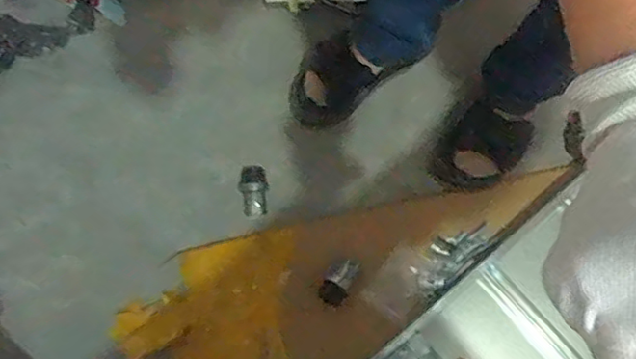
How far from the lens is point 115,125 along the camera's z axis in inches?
35.63

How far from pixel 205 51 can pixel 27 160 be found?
314 mm

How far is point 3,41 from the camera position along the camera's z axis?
89.8 centimetres

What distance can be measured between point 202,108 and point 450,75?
1.223 ft

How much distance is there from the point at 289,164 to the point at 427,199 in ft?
0.653

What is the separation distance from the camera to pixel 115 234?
86.3 centimetres

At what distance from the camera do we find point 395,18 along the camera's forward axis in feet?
2.771

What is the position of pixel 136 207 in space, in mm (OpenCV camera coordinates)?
(-267, 40, 876)

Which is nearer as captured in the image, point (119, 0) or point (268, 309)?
point (268, 309)

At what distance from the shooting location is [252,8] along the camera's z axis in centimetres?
95.9

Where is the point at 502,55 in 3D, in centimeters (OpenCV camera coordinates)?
(25.1, -16.9, 81.1)

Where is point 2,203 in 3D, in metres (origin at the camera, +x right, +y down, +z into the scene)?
(-0.466, 0.035, 0.879)

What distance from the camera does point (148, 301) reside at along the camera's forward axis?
31.99 inches

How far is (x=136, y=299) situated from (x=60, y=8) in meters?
0.449

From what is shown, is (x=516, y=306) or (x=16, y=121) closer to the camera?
(x=516, y=306)

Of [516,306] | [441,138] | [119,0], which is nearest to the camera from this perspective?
[516,306]

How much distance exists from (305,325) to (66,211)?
390mm

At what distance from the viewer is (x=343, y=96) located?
0.858 metres

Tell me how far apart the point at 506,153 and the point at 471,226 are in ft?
0.361

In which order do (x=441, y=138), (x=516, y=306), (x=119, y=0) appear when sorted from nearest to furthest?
(x=516, y=306), (x=441, y=138), (x=119, y=0)

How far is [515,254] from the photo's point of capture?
0.762 m

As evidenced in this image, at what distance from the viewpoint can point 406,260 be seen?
31.70 inches
